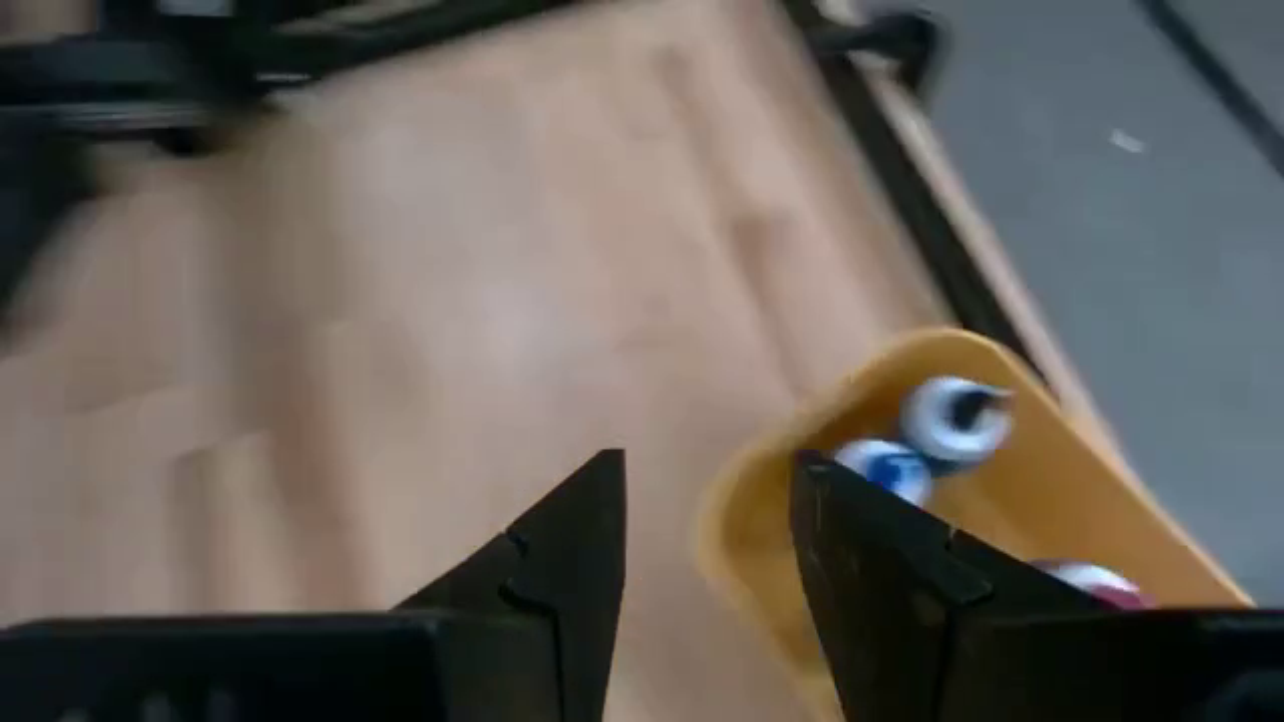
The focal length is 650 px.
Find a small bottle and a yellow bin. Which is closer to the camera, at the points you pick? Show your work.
Small bottle: pixel (879, 460), depth: about 20.9 cm
Yellow bin: pixel (1050, 502), depth: about 26.8 cm
Depths: 20.9 < 26.8
Answer: small bottle
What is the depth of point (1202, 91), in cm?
139.3
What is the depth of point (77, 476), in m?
0.323
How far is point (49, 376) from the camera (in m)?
0.343
